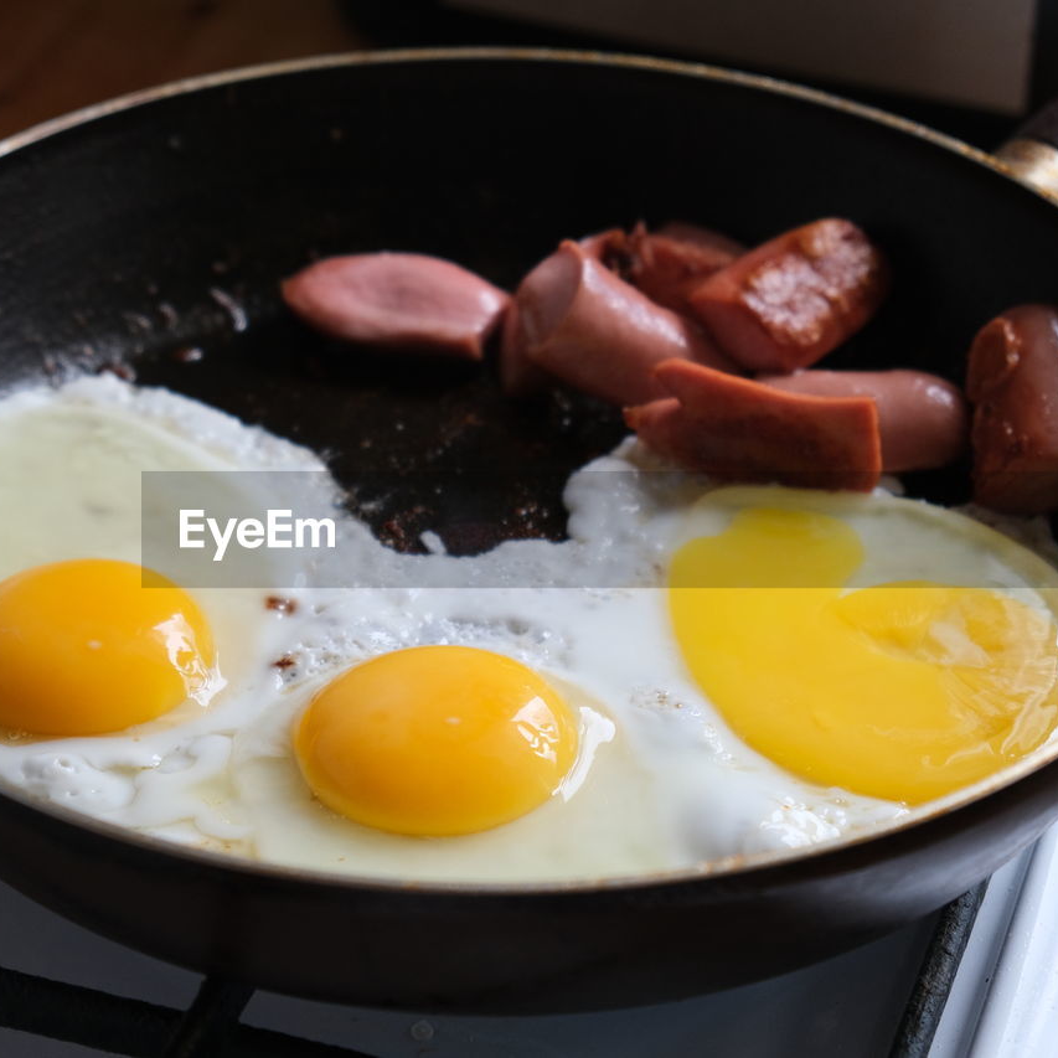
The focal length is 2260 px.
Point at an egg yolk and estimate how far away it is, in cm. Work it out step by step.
Location: (865, 661)
Endpoints: (670, 592), (1052, 728)
Apparent span = sqrt((1052 - 670)**2 + (728 - 592)**2) = 405 px
True span ~ 6.3 cm
Depth = focal length * true span / apparent span = 2260 * 6.3 / 405 = 35.2 cm
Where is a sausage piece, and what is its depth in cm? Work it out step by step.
Location: (759, 431)
Endpoints: (626, 408), (880, 457)
Apparent span = sqrt((880 - 626)**2 + (457 - 408)**2) = 259 px
True span ~ 4.4 cm
Depth = focal length * true span / apparent span = 2260 * 4.4 / 259 = 38.4 cm
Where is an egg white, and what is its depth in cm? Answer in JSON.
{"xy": [282, 661], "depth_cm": 35.9}
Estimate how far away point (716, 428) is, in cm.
38.9
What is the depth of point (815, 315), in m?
0.412
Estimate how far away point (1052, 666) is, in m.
0.350
